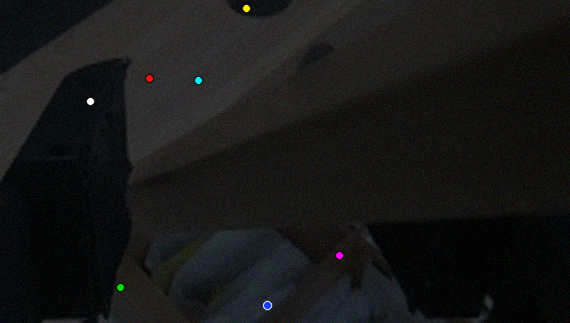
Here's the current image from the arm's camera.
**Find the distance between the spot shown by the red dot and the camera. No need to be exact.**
0.38 meters

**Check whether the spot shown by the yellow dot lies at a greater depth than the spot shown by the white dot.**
yes

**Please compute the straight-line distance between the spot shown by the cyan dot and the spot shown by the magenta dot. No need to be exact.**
0.19 meters

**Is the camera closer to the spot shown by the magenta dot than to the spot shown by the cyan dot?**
yes

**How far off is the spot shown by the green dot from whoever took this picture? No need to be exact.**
0.21 meters

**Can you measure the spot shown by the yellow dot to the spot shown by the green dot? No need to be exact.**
0.27 meters

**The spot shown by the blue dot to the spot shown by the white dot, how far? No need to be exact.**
0.15 meters

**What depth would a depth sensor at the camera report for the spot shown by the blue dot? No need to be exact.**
0.22 meters

